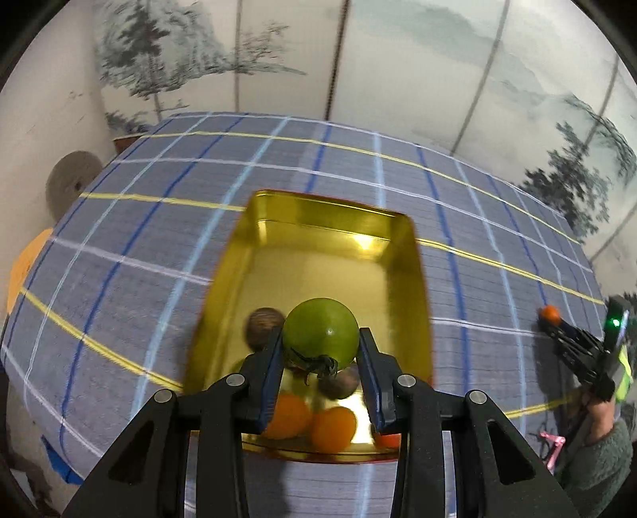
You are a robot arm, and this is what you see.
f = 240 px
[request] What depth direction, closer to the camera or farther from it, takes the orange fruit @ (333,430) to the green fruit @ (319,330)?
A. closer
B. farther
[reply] A.
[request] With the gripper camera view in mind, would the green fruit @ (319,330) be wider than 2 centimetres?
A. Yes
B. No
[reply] A.
